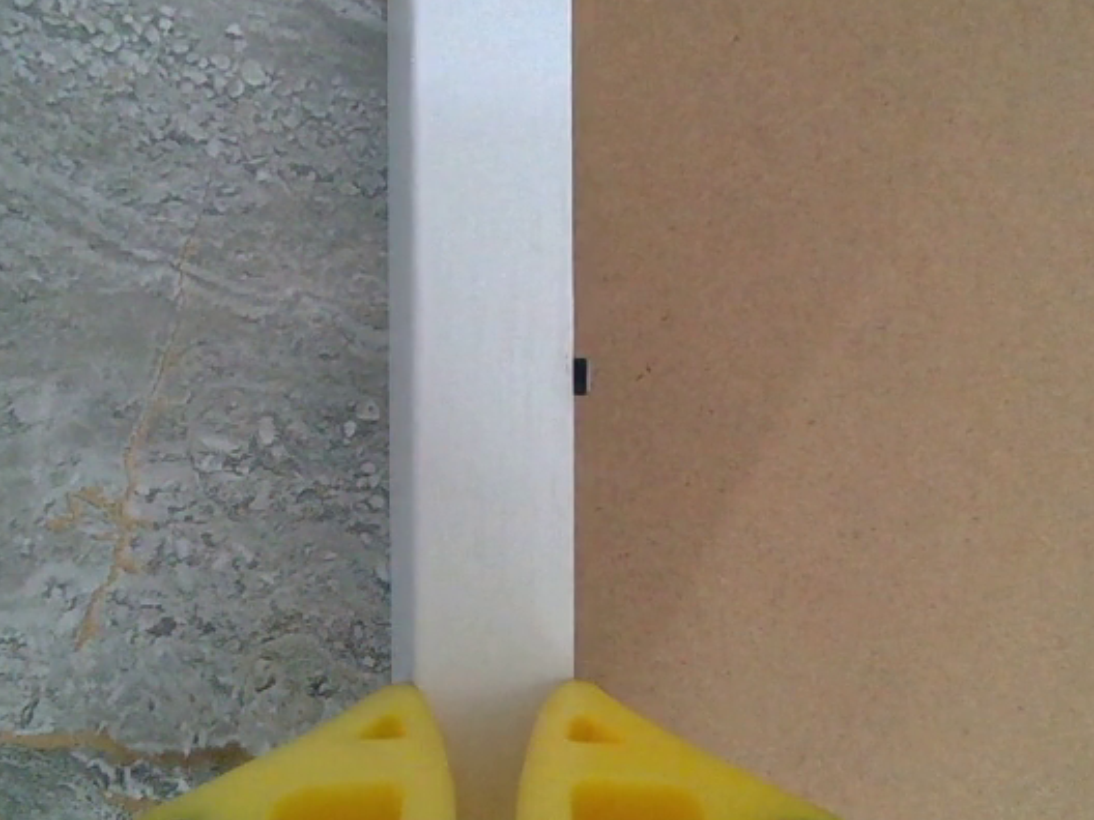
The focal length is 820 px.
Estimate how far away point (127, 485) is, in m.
0.105
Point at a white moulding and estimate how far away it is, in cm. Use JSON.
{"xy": [479, 7], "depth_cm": 8.9}
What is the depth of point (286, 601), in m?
0.110
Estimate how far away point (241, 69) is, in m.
0.107
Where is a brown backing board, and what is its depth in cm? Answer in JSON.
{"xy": [852, 145], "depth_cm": 12.4}
